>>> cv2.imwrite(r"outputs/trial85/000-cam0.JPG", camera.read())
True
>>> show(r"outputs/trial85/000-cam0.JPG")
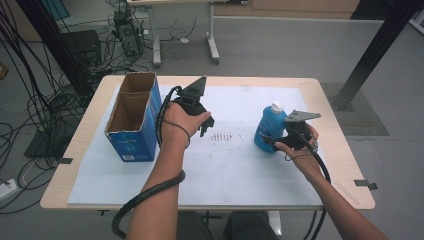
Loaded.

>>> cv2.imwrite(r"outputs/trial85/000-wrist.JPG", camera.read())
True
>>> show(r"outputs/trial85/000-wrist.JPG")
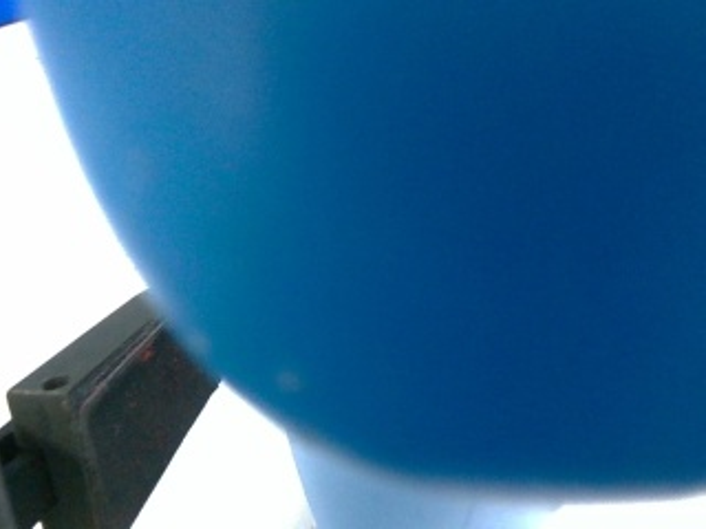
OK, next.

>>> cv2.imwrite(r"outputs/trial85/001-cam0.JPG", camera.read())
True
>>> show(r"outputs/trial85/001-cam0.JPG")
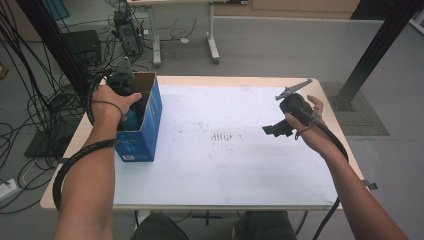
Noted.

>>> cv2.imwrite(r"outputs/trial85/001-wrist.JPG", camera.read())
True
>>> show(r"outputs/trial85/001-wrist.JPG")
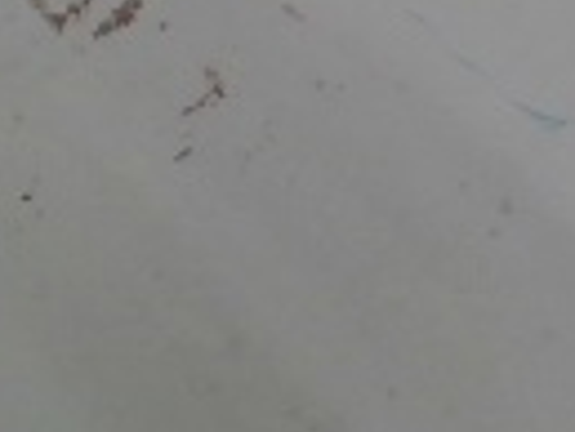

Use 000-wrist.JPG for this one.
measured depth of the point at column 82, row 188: 23.8 cm
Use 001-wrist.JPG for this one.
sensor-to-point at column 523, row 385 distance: 24.4 cm
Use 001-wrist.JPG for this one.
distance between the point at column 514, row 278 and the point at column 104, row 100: 11.8 cm
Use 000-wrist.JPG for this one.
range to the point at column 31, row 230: 22.3 cm
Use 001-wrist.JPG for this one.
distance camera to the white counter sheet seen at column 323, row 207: 25.4 cm
